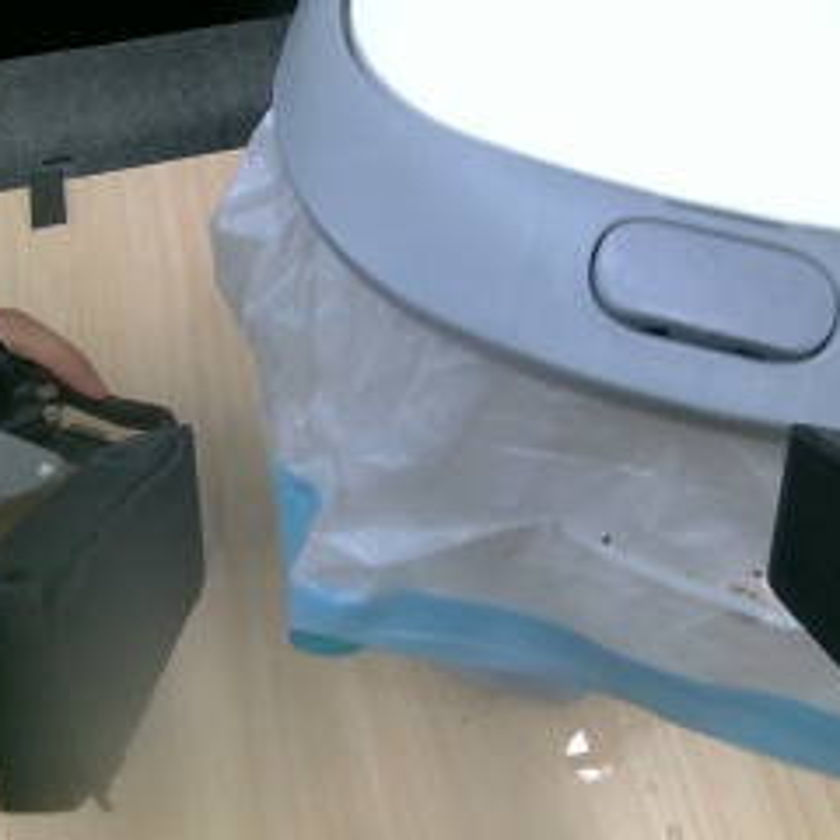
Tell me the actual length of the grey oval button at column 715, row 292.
4.1 centimeters.
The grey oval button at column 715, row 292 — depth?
12.7 centimeters.
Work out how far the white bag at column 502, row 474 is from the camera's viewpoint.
15.6 centimeters.
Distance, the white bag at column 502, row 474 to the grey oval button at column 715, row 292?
5.5 centimeters.
